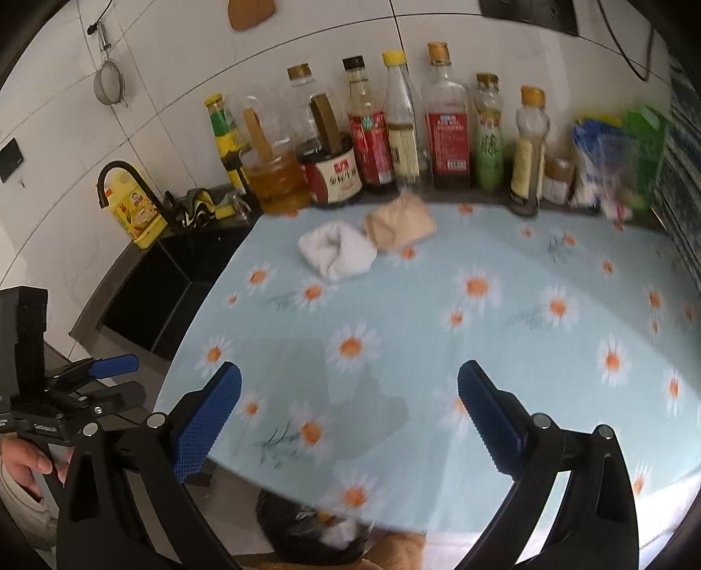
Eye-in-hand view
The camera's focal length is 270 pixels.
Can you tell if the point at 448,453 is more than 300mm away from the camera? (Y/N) N
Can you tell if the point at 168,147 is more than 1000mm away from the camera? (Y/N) N
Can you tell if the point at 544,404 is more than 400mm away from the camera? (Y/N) N
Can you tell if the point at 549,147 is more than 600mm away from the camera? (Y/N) N
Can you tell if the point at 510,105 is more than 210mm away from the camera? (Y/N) Y
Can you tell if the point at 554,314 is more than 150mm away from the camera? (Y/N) Y
